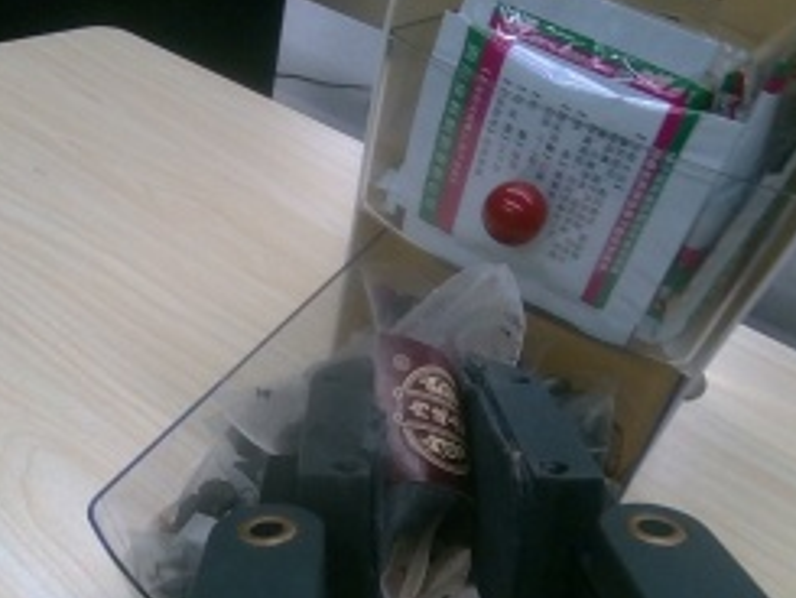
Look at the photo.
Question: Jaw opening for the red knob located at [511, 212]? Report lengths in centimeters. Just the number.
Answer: 1.7

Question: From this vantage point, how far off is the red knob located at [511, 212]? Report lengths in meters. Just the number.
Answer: 0.191

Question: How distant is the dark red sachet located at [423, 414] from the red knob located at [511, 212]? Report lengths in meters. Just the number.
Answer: 0.108

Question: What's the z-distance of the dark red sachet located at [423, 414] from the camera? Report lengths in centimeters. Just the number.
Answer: 10.0

